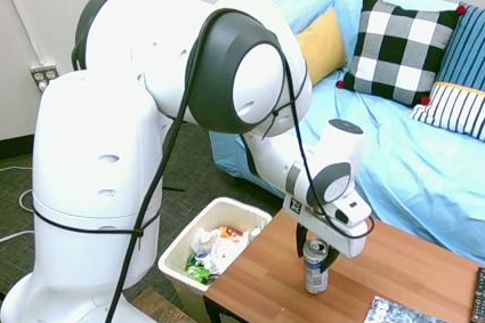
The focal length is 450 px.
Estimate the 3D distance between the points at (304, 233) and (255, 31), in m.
0.646
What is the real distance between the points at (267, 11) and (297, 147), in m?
0.326
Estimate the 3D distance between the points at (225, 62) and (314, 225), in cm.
60.9
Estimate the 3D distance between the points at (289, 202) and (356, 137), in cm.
24.4
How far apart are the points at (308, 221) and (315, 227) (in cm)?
2.0
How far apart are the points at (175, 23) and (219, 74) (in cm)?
6.9
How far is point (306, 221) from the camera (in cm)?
95.8
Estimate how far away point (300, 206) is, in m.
0.954
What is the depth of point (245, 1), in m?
0.474
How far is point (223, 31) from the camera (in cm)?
37.0
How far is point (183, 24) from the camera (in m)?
0.381
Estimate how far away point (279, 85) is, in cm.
39.0
